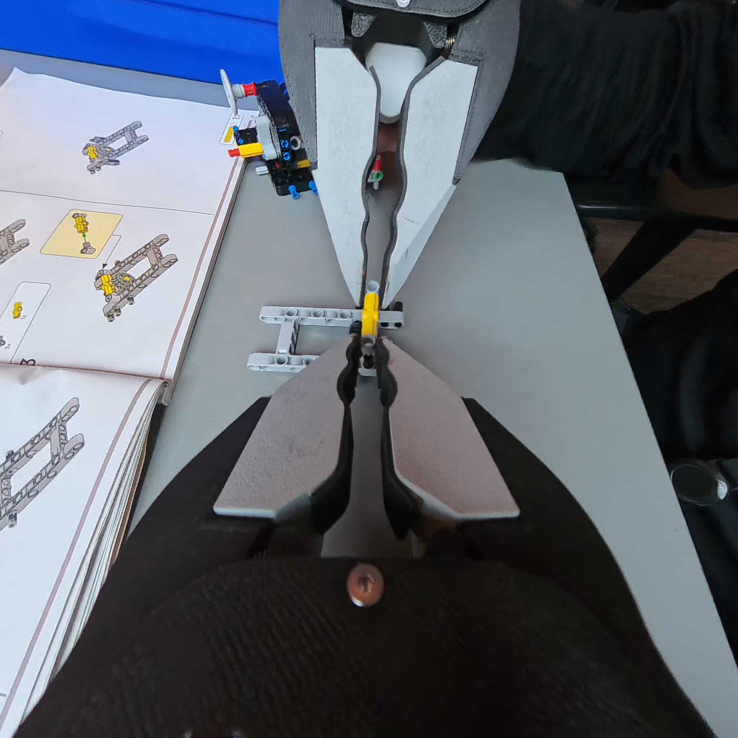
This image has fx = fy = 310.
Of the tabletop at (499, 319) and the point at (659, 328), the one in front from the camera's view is the tabletop at (499, 319).
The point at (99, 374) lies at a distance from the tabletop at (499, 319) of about 234 mm.
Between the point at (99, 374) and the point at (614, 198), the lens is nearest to the point at (99, 374).
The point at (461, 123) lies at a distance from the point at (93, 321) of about 213 mm.
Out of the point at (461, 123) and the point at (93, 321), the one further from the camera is the point at (93, 321).
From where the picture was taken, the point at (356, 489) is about 156 mm away.
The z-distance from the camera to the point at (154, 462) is 152 mm.
